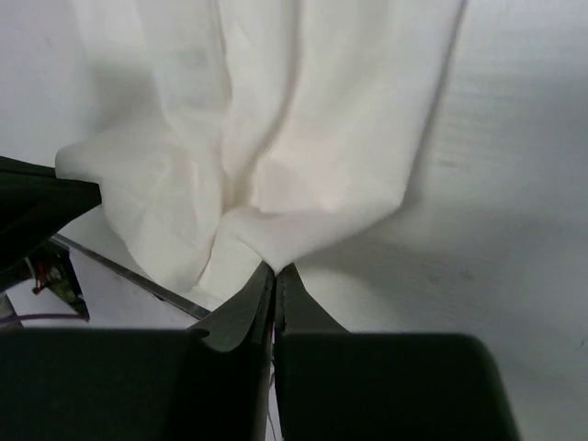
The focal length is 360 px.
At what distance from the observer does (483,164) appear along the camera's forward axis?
14.0 centimetres

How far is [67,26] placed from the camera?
25.0 centimetres

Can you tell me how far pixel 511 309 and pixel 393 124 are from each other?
3.78 inches

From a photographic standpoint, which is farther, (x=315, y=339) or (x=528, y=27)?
(x=528, y=27)

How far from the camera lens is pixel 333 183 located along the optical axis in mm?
178

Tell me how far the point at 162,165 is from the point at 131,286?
0.185 metres

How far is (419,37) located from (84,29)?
22.7 cm

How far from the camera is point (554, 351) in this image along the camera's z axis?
0.505 feet

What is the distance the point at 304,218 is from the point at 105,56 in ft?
0.591

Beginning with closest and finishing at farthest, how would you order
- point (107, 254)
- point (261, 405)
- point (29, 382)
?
point (29, 382), point (261, 405), point (107, 254)

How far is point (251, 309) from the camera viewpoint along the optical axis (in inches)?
3.52

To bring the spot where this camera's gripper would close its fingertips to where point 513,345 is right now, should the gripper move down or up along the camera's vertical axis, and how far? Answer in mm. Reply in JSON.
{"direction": "down", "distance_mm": 38}

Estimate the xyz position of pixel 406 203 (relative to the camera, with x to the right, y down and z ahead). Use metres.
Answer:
(0.051, -0.010, 0.164)

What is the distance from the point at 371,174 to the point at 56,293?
1.702 ft

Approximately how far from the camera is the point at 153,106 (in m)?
0.230

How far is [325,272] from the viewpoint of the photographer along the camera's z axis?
0.209m

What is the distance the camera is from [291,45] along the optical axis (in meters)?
0.160

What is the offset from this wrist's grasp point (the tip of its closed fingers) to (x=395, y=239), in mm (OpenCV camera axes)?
(55, -10, 25)

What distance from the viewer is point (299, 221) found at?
0.191 meters

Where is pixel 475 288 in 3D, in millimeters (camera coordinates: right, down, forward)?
(82, 28, 162)

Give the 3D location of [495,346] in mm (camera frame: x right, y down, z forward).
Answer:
(95, 57, 168)

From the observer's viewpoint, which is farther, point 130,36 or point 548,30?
point 130,36

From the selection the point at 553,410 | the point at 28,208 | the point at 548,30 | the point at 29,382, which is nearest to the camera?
the point at 29,382

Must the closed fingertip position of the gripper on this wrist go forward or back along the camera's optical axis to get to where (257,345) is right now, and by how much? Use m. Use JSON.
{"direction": "back", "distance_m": 0.110}

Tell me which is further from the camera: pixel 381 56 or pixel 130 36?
pixel 130 36

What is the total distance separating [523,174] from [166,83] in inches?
7.41

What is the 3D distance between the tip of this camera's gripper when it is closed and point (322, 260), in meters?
0.062
